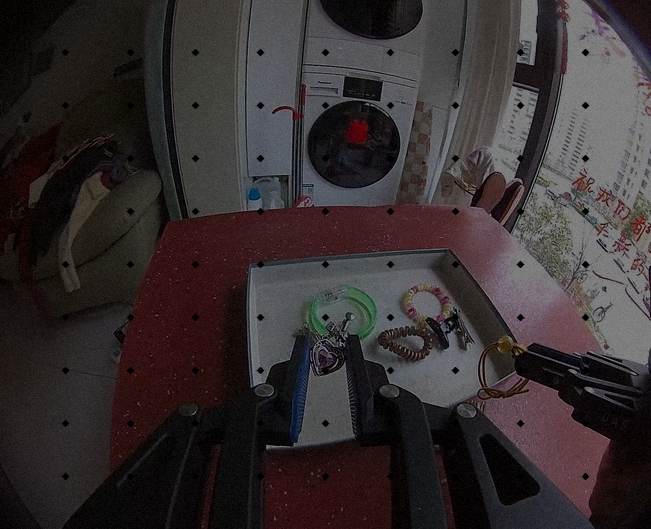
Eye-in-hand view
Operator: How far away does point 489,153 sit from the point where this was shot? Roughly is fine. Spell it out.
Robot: eighty-six centimetres
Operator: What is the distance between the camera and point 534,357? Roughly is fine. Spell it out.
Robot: thirteen centimetres
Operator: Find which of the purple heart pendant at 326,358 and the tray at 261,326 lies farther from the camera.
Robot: the tray
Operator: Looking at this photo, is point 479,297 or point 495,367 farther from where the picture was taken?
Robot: point 479,297
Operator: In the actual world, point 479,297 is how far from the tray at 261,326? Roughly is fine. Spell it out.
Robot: twenty-eight centimetres
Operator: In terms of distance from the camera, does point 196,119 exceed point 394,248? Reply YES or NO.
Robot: YES
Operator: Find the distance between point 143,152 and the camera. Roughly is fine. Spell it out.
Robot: eighty-four centimetres
